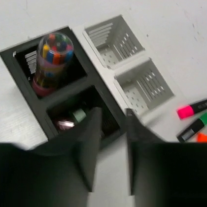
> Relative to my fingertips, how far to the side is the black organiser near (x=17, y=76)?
left 5.2 inches
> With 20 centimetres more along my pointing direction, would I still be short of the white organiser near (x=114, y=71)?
nope
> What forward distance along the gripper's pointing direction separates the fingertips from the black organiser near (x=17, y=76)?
about 3.7 inches
